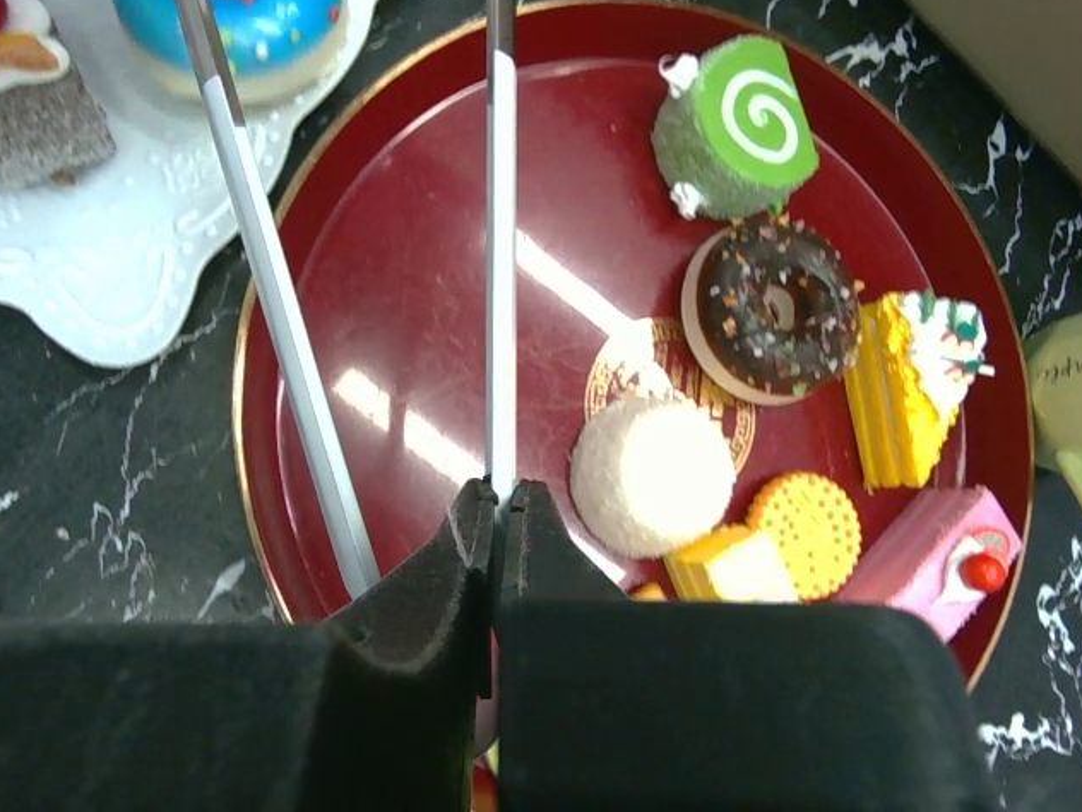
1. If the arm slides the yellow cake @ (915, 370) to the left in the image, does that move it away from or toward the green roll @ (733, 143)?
Toward.
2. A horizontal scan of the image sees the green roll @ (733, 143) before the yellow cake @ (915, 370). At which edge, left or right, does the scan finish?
Right.
